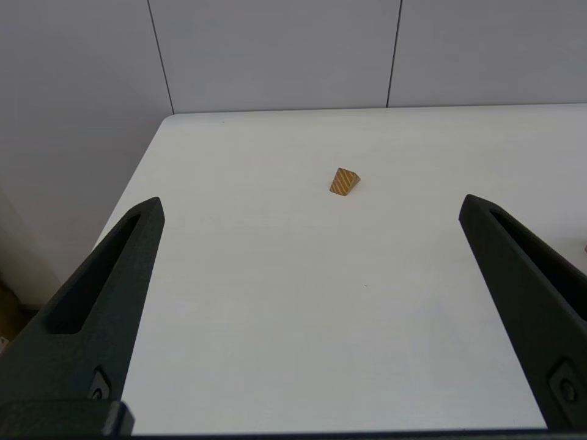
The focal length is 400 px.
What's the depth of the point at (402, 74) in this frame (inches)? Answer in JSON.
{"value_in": 27.6}
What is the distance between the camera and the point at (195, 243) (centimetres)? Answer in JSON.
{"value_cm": 46.6}
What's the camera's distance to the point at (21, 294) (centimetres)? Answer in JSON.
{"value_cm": 120.3}
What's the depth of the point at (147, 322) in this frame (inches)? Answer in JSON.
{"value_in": 15.0}
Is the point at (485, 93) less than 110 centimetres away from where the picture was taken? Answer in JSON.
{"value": true}
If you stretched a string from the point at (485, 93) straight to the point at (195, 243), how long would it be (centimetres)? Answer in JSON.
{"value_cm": 59.3}
